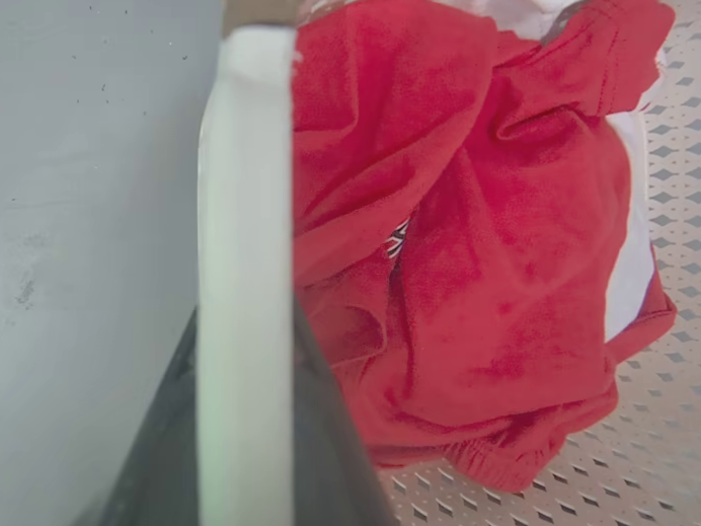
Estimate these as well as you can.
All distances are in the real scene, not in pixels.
Q1. Distance, the point at column 594, row 311 to the point at column 377, row 400? A rough figure will do.
A1. approximately 4 inches

Q2. Distance, the point at column 532, row 414 to the point at column 496, row 289? A rough figure will do.
A2. approximately 3 inches

Q3. Distance, the point at column 461, row 171 to the point at column 386, row 416? A rough figure will do.
A3. approximately 4 inches

Q4. At what distance from the camera does the point at column 594, row 311 appear? A rough figure will do.
A4. approximately 9 inches

Q5. Check whether the distance from the camera to the point at column 377, row 400 is below 3.7 inches. Return a boolean.
A5. false

Q6. Tell me the distance from the viewpoint to the point at column 461, row 171. A rough figure will do.
A6. approximately 8 inches

Q7. Depth estimate for the point at column 387, row 65, please. A rough figure will do.
A7. approximately 8 inches

